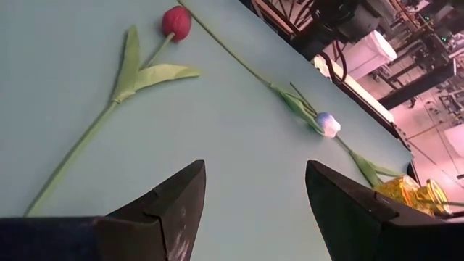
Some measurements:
Scanning the gripper right-to-left across the camera view, does it line up with the long leaf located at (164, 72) after or before crossing where it is now?
A: before B: after
-> B
Which side of the gripper, from the camera's view, would a correct description put the long leaf on, left or right?
A: left B: right
-> A
